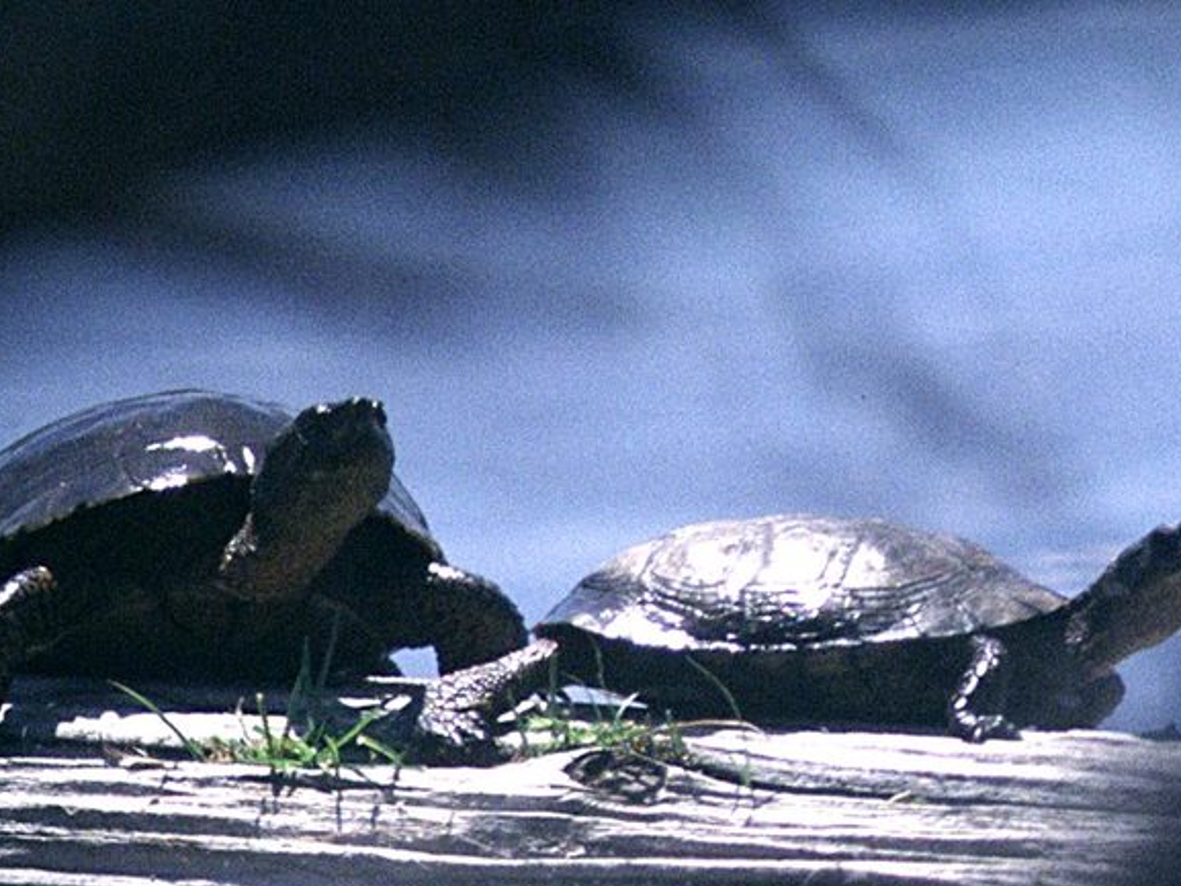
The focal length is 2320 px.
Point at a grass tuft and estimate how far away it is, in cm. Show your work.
Pixel: (295, 735)
Opposite edges: (109, 684), (402, 751)
Size in pixels = sqrt((402 - 109)^2 + (751 - 684)^2) = 301 px
True size: about 6.9 cm
Distance = focal length * true size / size in pixels = 2320 * 6.9 / 301 = 53.2 cm
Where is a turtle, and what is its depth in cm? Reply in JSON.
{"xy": [846, 631], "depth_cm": 65.4}
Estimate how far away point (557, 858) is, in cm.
46.9
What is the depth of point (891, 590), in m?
0.668
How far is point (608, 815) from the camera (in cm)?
48.2
